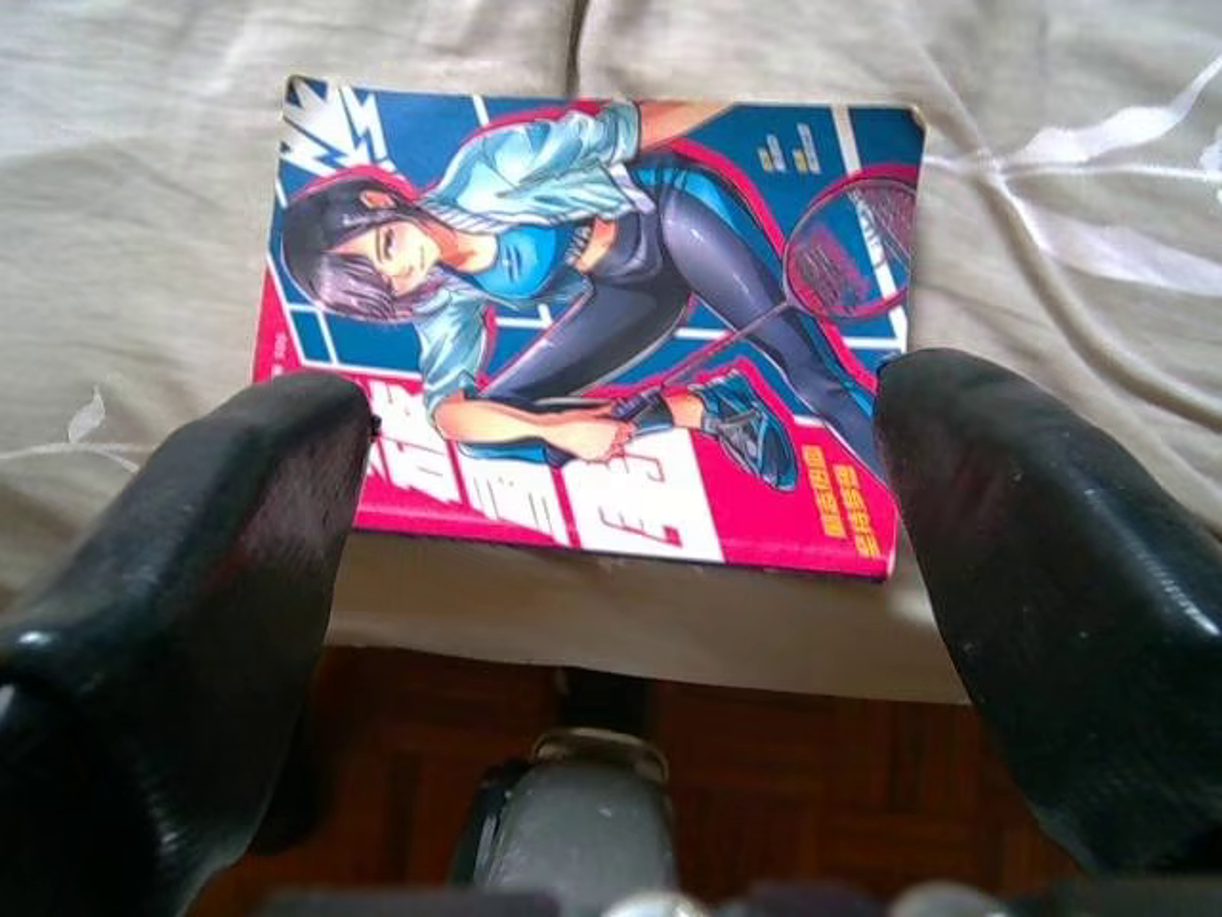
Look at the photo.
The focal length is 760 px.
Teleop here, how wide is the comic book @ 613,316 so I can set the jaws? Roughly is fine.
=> 6in
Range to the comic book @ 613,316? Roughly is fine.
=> 10in
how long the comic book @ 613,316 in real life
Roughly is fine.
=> 8in
